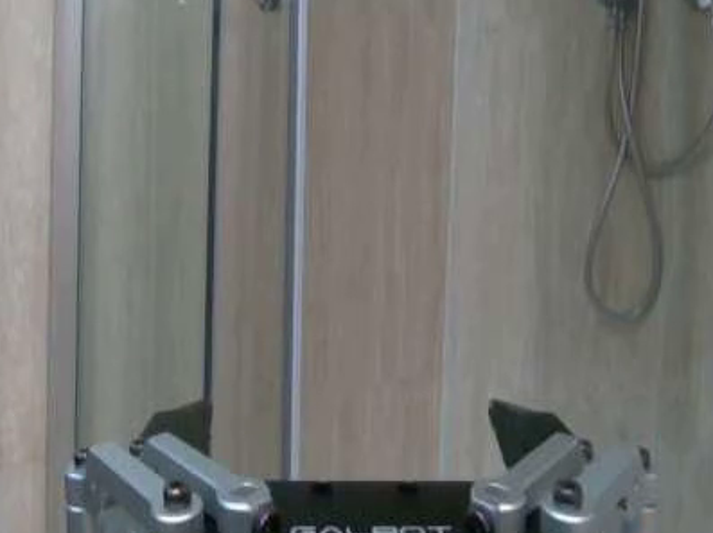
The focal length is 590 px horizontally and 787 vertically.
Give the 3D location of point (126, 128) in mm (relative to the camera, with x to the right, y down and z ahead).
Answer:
(-328, -149, 809)

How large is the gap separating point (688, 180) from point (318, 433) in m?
0.723

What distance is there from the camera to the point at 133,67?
81.0 cm

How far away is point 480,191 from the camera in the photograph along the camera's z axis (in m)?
1.268

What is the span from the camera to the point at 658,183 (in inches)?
40.27

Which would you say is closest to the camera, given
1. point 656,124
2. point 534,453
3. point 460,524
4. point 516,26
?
point 460,524

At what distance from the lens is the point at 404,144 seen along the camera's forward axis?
1227 millimetres

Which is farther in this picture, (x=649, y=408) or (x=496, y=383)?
(x=496, y=383)

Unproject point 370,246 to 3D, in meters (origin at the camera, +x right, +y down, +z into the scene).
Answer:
(0.028, -0.032, 1.186)

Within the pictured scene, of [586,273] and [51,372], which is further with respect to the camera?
[586,273]

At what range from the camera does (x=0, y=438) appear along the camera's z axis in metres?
0.751

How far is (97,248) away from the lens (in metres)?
0.792

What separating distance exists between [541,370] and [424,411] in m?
0.272

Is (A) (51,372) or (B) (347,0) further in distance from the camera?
(B) (347,0)

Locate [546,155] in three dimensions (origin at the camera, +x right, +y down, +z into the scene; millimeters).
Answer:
(372, -166, 1163)

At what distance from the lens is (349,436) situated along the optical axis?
1.186 m

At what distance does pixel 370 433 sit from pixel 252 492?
3.635 ft

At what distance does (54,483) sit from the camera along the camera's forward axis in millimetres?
781

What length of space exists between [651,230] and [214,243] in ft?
2.691

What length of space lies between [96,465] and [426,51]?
119.3 centimetres

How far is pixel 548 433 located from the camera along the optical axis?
6.92 inches

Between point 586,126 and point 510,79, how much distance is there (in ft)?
0.598

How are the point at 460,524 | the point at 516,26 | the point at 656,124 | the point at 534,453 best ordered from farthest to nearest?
the point at 516,26 > the point at 656,124 > the point at 534,453 > the point at 460,524
